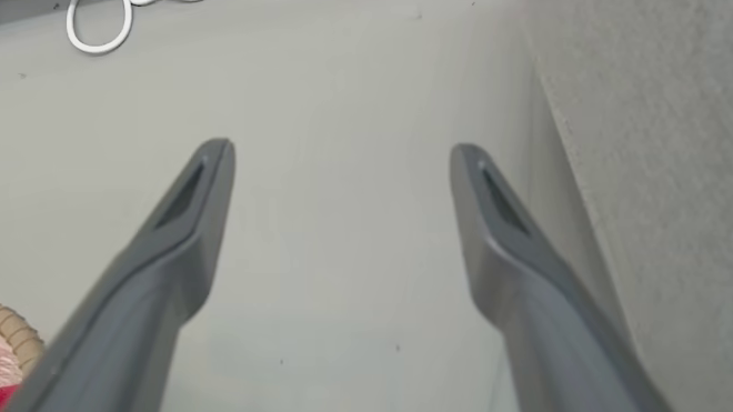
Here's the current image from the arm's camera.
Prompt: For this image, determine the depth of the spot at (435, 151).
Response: It's about 43.4 centimeters away.

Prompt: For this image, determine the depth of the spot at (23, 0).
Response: It's about 63.5 centimeters away.

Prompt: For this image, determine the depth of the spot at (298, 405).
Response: It's about 35.5 centimeters away.

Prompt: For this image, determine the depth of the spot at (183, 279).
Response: It's about 8.1 centimeters away.

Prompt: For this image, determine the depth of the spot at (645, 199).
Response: It's about 18.6 centimeters away.

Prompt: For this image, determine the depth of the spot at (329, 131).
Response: It's about 46.0 centimeters away.

